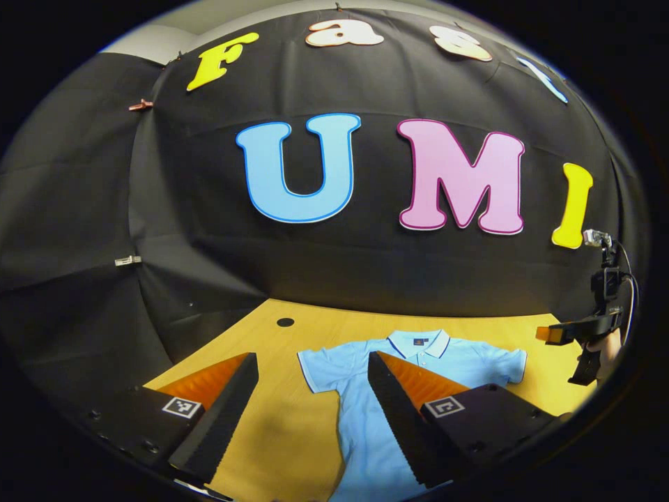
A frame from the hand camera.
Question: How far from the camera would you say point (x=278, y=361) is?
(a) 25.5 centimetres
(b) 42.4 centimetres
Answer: (b)

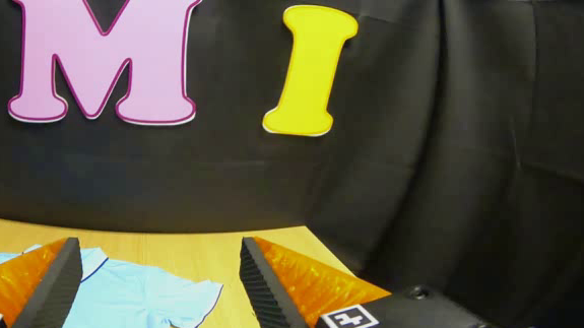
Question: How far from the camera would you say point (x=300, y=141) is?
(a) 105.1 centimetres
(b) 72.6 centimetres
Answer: (b)

